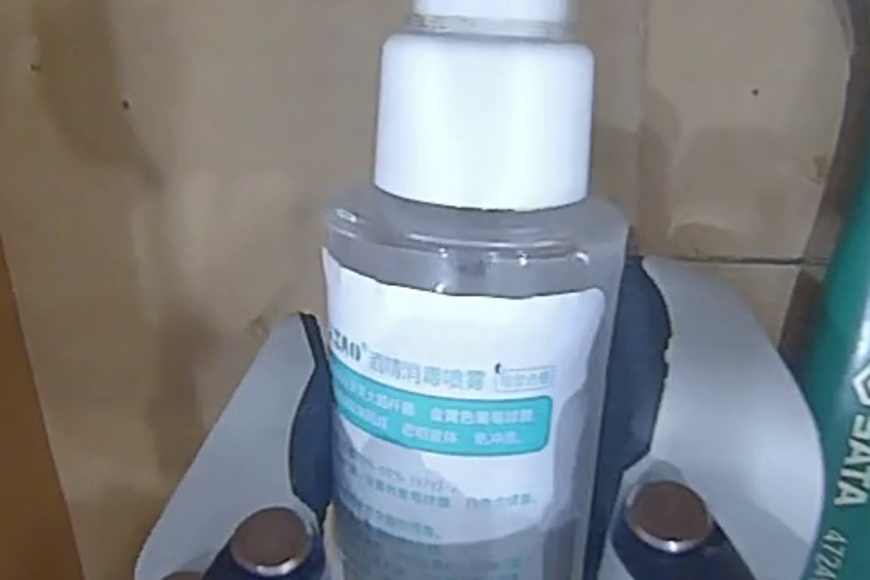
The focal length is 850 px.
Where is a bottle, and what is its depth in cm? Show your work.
Position in the image: (475, 272)
Edges: (326, 288), (609, 322)
Size in the image = √((609 - 326)² + (322 - 288)²) = 285 px
True size ≈ 3.5 cm
Depth = focal length · true size / size in the image = 850 · 3.5 / 285 = 10.4 cm
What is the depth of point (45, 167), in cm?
14.7
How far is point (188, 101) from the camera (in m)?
0.13
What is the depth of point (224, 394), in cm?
15.3
